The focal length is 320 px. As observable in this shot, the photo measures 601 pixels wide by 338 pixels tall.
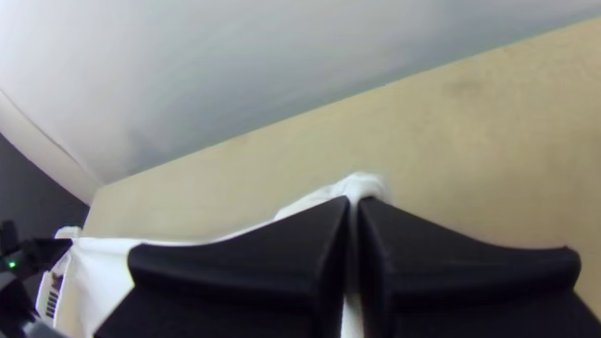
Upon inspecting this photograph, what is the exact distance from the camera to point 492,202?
20.2 cm

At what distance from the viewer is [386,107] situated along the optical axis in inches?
12.32

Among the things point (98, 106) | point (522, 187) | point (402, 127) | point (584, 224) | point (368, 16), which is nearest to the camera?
point (584, 224)

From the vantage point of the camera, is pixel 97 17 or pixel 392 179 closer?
pixel 392 179

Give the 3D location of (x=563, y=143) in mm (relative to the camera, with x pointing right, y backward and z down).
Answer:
(199, -182, -12)

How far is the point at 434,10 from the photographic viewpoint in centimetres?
35.4

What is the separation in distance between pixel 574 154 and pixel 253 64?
1.472ft

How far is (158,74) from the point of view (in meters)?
0.532

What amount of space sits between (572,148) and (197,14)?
1.593 ft

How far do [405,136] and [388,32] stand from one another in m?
0.198

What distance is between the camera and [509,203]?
0.193 m

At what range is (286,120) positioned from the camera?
403mm

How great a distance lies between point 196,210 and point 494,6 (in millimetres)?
486

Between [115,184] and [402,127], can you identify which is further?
[115,184]

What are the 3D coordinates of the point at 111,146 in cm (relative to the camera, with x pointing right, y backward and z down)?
(-54.0, -78.9, -4.0)

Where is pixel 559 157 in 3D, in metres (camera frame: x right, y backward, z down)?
(0.191, -0.180, -0.001)

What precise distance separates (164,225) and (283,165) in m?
0.225

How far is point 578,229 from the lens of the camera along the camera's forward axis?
150 millimetres

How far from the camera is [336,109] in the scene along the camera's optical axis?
35.8 cm

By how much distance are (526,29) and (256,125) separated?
0.498m

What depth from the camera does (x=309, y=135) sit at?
0.360 metres

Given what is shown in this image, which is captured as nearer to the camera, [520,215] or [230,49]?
[520,215]

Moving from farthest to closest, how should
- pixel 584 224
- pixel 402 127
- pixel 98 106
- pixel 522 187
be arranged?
pixel 98 106
pixel 402 127
pixel 522 187
pixel 584 224
